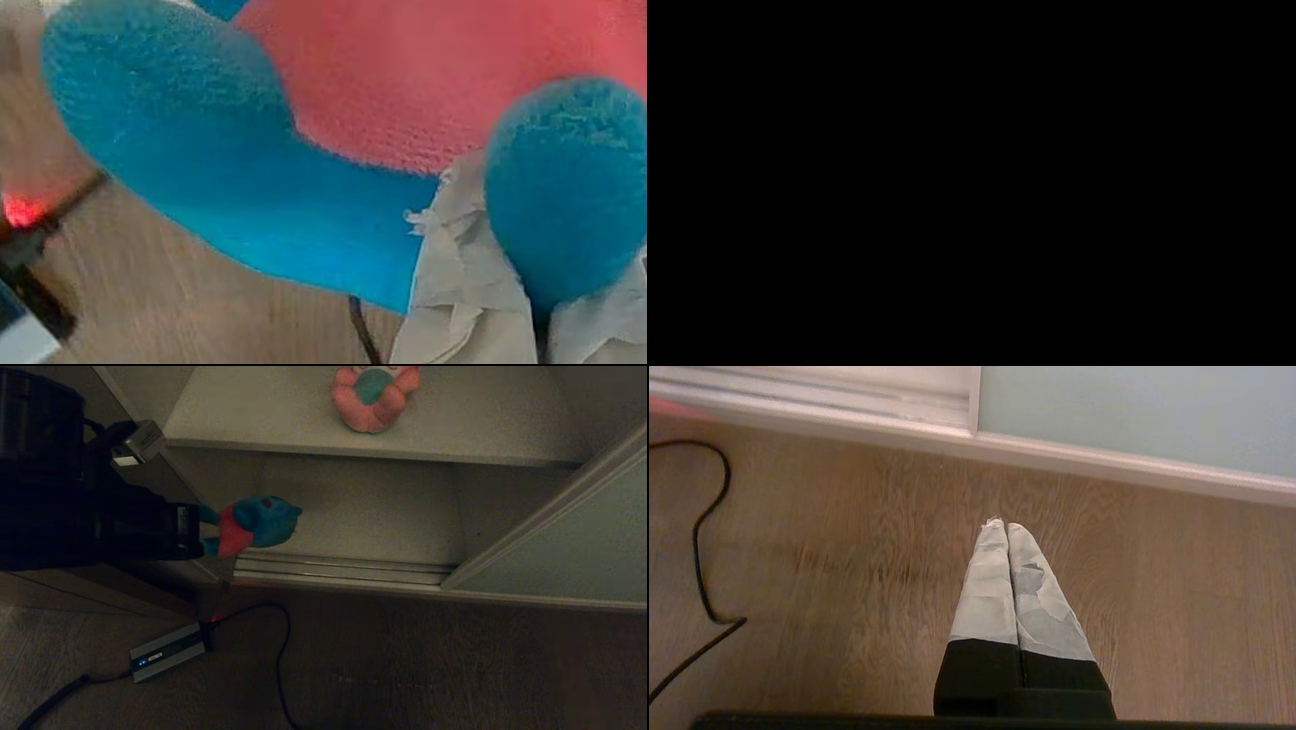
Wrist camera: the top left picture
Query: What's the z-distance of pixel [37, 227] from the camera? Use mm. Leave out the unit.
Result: 637
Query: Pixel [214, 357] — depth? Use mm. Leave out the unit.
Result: 668
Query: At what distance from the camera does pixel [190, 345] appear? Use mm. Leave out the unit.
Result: 665
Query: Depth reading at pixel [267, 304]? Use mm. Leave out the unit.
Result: 668
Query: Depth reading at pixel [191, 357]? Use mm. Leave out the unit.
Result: 666
